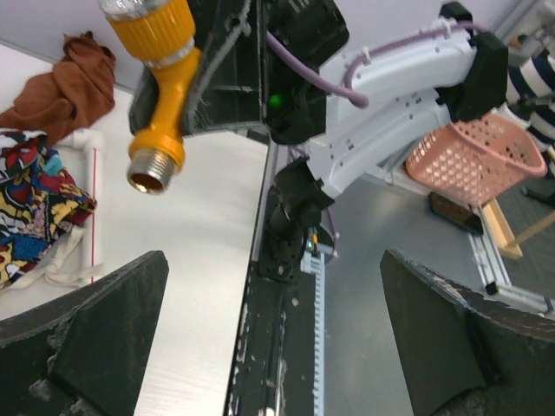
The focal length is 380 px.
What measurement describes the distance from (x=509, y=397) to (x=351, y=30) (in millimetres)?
732

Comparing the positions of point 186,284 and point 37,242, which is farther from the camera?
point 186,284

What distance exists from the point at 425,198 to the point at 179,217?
1.993 ft

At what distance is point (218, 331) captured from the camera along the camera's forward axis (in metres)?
0.501

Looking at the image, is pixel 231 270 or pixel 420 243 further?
pixel 420 243

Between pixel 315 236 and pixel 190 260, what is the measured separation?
23.6cm

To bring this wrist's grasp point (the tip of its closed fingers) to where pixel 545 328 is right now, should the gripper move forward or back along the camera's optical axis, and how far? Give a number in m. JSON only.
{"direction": "back", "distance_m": 0.077}

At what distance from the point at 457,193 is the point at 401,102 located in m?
0.549

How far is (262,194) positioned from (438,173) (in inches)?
18.47

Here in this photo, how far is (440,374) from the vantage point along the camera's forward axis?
9.6 cm

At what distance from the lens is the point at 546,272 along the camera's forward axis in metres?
2.576

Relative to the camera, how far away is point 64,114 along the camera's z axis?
0.581 metres

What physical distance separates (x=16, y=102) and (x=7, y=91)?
7.7 centimetres

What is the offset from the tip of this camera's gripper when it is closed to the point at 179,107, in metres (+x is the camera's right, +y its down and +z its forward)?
(-0.049, -0.071, 0.046)

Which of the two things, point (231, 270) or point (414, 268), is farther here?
point (231, 270)

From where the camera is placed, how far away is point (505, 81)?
1.482 ft

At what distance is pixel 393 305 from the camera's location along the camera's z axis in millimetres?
133

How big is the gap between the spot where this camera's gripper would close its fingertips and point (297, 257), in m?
0.476

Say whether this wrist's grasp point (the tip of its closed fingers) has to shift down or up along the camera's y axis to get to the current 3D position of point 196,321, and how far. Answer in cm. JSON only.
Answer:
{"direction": "down", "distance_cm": 13.2}

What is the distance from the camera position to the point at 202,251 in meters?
0.570

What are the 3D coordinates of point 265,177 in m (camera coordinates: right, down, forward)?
(-0.022, -0.059, 0.723)

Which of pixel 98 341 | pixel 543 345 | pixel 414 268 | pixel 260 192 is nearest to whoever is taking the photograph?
pixel 543 345

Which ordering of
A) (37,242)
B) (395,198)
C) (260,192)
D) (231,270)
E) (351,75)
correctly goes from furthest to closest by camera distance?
(395,198) → (260,192) → (231,270) → (37,242) → (351,75)

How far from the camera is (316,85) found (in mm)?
342

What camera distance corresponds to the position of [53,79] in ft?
2.086

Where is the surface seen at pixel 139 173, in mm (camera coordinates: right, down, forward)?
(-66, -16, 178)

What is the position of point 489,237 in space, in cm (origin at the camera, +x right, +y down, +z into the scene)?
(52.2, 7.2, 91.7)
